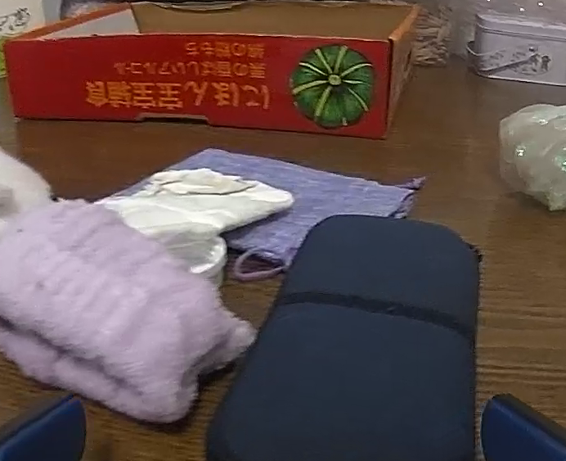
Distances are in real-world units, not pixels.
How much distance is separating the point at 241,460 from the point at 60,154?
0.319 meters

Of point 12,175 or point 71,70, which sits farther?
point 71,70

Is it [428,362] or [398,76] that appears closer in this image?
[428,362]

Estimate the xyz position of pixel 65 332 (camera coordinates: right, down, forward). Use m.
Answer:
(-0.065, 0.030, 0.172)

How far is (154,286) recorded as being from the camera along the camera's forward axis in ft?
0.593

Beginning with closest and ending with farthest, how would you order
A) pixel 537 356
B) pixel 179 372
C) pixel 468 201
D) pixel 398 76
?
pixel 179 372
pixel 537 356
pixel 468 201
pixel 398 76

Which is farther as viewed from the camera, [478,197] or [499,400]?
[478,197]

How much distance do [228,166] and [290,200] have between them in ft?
0.231

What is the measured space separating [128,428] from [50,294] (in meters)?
0.049

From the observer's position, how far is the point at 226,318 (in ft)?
0.628

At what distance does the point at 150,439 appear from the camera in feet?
0.580

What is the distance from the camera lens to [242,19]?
0.620 metres

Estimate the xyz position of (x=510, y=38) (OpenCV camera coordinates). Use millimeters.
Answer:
(231, -196, 567)

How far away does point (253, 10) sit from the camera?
0.612 meters

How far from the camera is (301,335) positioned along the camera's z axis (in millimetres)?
179

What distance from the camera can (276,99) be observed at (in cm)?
41.6

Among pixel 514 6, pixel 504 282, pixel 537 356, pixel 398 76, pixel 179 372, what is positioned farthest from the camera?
pixel 514 6

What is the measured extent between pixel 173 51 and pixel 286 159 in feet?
0.403

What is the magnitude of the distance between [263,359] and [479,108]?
0.384m

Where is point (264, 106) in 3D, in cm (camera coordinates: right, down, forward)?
(-1.3, -8.7, 42.1)

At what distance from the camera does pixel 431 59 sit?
2.047ft

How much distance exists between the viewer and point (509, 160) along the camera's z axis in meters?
0.318

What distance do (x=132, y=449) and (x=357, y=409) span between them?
0.232 ft
